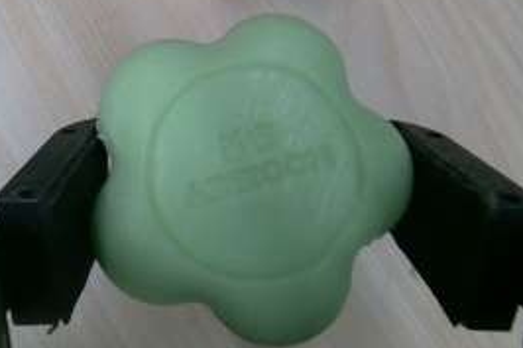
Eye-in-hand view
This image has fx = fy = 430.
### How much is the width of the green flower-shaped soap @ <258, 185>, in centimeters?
~5.7 cm

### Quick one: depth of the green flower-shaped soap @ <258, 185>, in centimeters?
~7.0 cm

